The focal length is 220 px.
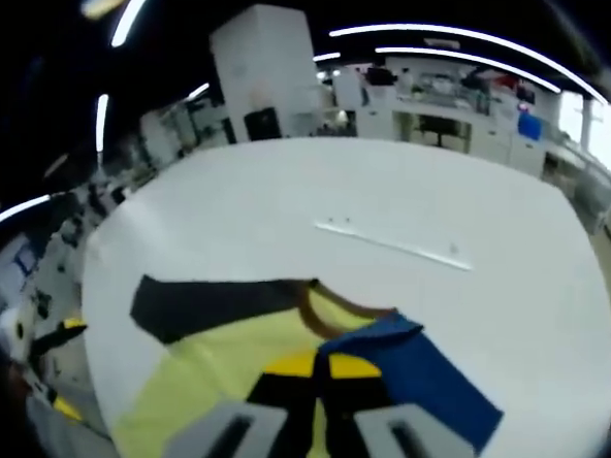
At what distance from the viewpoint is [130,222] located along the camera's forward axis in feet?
2.43

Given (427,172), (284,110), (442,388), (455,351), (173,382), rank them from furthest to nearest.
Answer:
(284,110) > (427,172) > (173,382) > (455,351) > (442,388)

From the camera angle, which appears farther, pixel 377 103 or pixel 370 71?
pixel 370 71

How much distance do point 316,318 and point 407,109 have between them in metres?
2.24

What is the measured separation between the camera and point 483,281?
0.24 metres

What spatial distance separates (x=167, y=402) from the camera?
0.18 metres

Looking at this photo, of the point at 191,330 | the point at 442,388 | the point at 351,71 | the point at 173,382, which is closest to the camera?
the point at 442,388

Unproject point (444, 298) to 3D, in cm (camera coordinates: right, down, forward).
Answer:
(18.7, 9.0, 23.8)

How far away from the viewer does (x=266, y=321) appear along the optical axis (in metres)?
0.27

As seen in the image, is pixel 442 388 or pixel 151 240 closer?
pixel 442 388

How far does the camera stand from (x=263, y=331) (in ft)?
0.83

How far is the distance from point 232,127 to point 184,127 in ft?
8.51

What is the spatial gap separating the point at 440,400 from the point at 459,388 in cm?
2.9

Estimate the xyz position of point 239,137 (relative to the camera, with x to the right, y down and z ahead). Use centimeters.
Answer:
(-92.0, -129.3, 275.8)

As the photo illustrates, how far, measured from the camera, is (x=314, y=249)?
367mm

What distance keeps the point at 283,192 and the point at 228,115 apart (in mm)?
2733

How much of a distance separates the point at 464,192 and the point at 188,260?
66.5 cm

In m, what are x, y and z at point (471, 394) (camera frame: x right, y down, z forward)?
(0.178, 0.173, 0.128)

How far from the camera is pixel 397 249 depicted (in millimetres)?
329

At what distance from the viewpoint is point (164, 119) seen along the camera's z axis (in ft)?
12.33

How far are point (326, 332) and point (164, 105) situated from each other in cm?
558.6

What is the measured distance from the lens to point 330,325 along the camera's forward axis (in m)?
0.24

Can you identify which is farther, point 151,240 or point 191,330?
point 151,240
